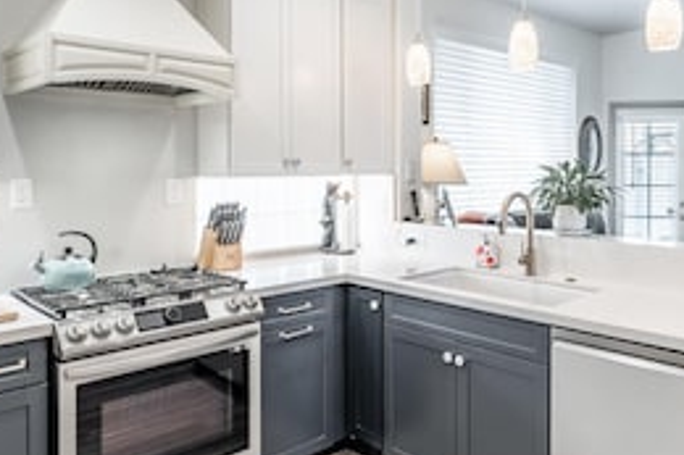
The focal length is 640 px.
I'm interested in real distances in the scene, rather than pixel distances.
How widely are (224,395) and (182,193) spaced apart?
1087 mm

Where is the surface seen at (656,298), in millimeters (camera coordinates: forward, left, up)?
(2462, -1245, -266)

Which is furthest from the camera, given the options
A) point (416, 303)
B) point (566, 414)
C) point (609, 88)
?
point (609, 88)

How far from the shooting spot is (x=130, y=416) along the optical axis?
239 cm

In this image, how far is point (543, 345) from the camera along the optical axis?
230 centimetres

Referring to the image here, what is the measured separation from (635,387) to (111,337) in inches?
68.6

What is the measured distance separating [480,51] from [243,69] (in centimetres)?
266

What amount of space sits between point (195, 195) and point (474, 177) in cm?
258

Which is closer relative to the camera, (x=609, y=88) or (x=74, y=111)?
(x=74, y=111)

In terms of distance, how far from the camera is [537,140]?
19.3ft

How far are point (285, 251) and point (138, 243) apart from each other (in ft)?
2.86

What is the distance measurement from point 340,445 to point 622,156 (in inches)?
201

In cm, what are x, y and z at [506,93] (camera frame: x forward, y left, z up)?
(542, -147, 120)

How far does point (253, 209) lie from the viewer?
3.58 m

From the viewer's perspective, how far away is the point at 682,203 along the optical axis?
21.6 feet

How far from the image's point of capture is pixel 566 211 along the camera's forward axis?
2953 millimetres

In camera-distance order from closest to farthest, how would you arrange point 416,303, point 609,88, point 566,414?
point 566,414 → point 416,303 → point 609,88

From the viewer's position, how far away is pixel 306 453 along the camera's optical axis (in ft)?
9.90

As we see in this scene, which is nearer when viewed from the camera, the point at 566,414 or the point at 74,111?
the point at 566,414

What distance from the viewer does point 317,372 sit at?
3037 mm

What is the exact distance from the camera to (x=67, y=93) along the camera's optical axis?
2.79 m

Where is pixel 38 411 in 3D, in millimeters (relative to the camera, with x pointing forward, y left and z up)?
(2232, 980, -585)
